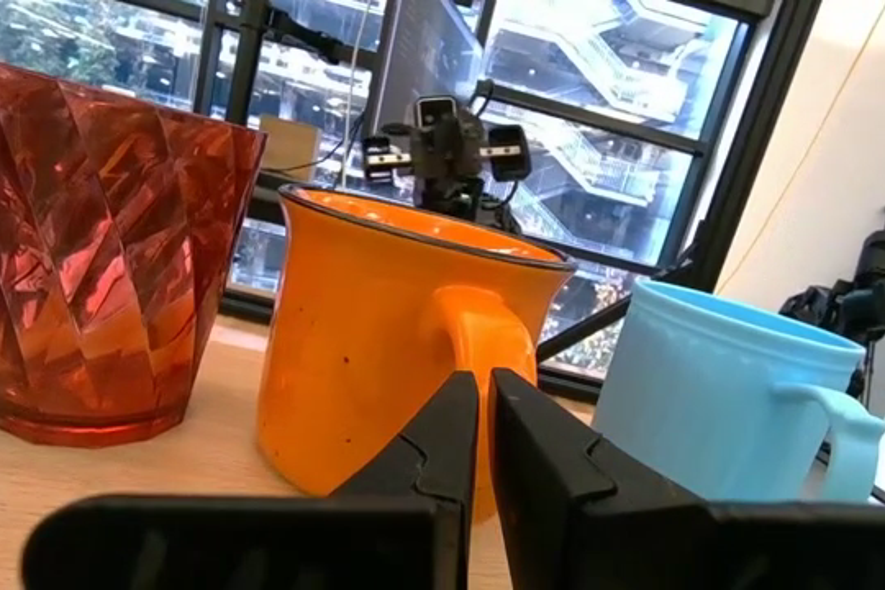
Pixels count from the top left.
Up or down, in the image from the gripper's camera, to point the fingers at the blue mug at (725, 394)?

Down.

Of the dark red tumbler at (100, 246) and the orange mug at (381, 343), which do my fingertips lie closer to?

The orange mug.

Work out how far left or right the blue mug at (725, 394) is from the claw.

Right by 91 mm.

